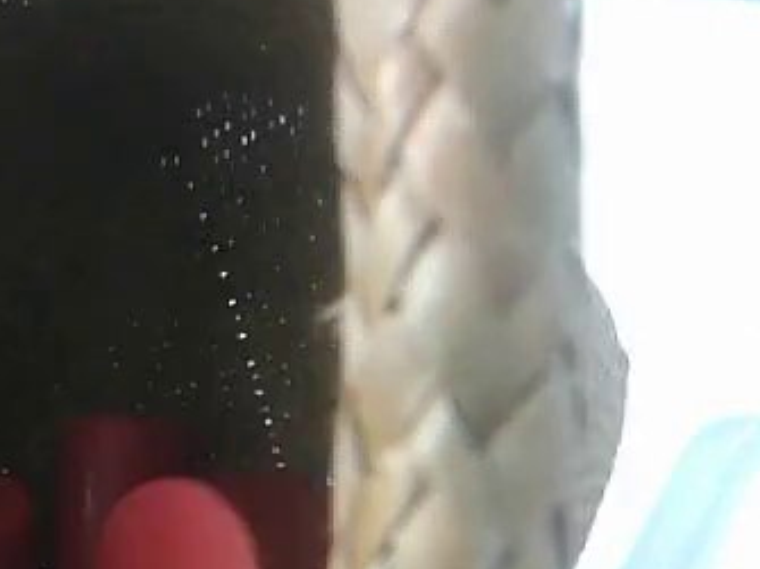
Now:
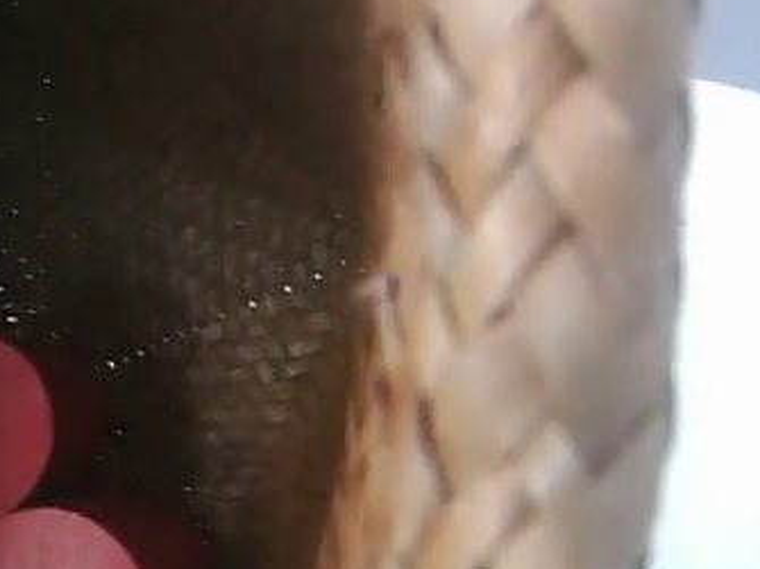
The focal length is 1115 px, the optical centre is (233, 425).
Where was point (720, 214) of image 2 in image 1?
out of view
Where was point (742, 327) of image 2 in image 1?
out of view
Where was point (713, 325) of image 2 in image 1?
out of view
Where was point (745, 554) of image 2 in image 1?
out of view
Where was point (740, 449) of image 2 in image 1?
out of view
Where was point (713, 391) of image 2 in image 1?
out of view
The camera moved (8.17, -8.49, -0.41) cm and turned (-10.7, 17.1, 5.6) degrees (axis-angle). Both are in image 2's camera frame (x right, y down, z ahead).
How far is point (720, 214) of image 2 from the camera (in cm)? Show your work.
Same point in image 1: out of view, so can't triangulate
Depth ≈ 51.5 cm
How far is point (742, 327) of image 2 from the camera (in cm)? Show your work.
Same point in image 1: out of view, so can't triangulate
Depth ≈ 48.7 cm
